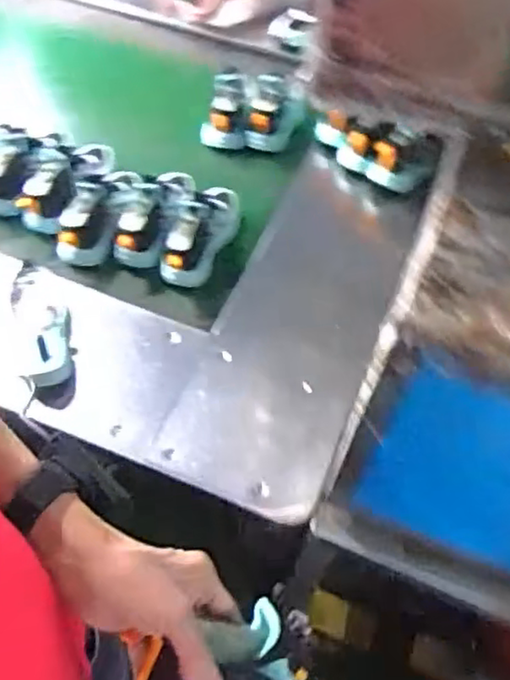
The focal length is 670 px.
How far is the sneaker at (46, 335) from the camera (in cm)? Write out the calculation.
Edges: (34, 264), (54, 406)
Actual span across the view ≈ 21.4 cm
Apparent span = √((54 − 34)² + (406 − 264)²) = 143 px
Depth = focal length × actual span ÷ apparent span = 670 × 21.4 ÷ 143 = 100.3 cm
